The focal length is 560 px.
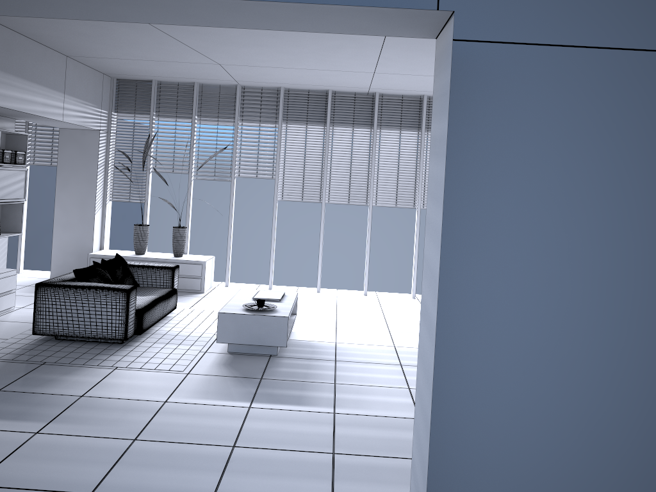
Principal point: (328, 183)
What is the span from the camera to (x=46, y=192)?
1563 centimetres

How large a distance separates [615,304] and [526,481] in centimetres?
79

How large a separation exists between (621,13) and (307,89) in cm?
656

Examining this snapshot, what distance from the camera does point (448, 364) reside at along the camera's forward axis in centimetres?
227

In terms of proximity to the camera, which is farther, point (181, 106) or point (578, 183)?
point (181, 106)

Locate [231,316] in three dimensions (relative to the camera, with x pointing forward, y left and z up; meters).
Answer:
(5.18, 0.88, -1.22)

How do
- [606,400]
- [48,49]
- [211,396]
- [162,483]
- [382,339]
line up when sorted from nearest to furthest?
[606,400], [162,483], [211,396], [382,339], [48,49]

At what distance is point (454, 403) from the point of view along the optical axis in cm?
226

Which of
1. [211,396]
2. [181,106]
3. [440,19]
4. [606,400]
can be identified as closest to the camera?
[440,19]

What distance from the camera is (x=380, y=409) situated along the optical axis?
162 inches

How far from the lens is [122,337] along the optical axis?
17.0ft

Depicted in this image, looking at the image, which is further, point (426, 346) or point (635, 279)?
point (635, 279)

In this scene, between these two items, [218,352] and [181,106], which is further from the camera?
[181,106]

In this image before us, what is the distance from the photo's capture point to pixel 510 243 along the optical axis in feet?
7.42

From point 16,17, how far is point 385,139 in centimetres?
507

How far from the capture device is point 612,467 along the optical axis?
7.38 feet

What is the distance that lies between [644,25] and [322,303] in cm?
602

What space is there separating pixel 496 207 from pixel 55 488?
2.57 metres

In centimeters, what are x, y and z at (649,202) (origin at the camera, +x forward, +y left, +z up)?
(225, -128, -8)

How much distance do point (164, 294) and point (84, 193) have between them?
9.54 feet

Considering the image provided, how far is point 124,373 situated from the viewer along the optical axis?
4558mm

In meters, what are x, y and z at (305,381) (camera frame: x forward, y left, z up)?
(4.61, 0.19, -1.62)

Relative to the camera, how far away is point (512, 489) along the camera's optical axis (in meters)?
2.26
